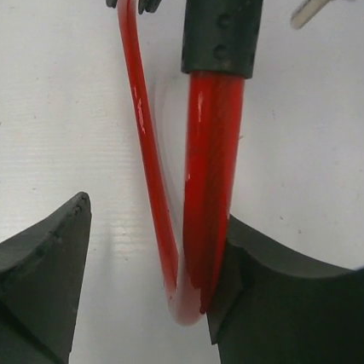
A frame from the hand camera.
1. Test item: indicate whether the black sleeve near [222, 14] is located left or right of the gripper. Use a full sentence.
The side of the gripper that the black sleeve near [222, 14] is on is the right.
